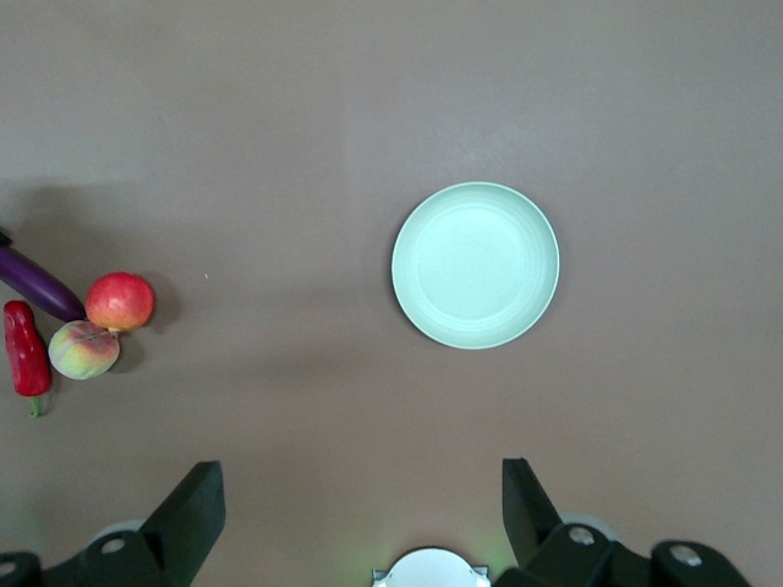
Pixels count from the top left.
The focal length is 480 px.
> If the green plate located at <477, 257> and the peach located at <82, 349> were each packed in a box cut exactly to size, which box would the peach go into, the bigger box or the smaller box?
The smaller box.
> If a camera held a short fixed distance away must tile images to capture a whole object, which of the peach or the green plate located at <477, 257> would need more tiles?
The green plate.
> If a spotlight crossed the photo starting at the right edge, would it light the peach after or before lighting the centre?
After.
